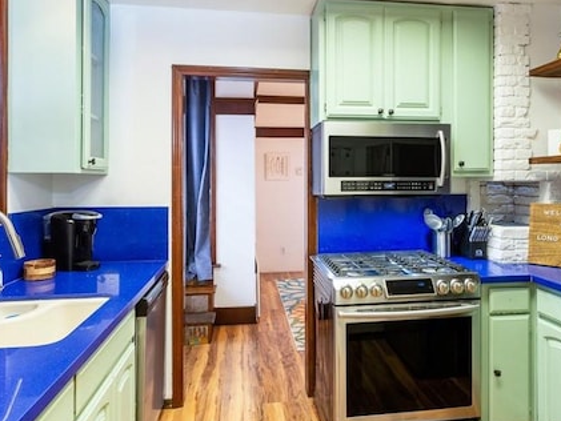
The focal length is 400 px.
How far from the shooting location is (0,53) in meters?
1.87

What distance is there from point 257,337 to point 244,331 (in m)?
0.21

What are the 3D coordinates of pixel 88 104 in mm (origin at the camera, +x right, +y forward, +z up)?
(-973, 2055, 544)

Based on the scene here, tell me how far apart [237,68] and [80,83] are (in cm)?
90

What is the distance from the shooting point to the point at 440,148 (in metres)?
2.23

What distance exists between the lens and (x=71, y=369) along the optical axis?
1073 millimetres

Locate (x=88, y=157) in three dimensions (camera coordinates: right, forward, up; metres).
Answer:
(-0.97, 2.07, 0.27)

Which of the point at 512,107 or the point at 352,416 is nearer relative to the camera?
the point at 352,416

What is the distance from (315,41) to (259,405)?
7.44ft

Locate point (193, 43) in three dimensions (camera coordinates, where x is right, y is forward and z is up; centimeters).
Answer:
(-53, 243, 104)

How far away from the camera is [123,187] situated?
2.46 metres

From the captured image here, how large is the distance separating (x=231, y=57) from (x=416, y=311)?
181 cm

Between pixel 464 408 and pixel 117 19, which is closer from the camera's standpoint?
pixel 464 408

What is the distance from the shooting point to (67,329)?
168 centimetres

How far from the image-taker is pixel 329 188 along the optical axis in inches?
86.4

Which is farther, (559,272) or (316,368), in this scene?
(316,368)

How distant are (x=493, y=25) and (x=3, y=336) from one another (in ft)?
9.58

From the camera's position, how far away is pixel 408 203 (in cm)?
259

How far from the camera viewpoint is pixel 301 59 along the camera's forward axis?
2490mm

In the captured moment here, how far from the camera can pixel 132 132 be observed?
2442mm

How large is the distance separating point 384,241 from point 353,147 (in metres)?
0.74
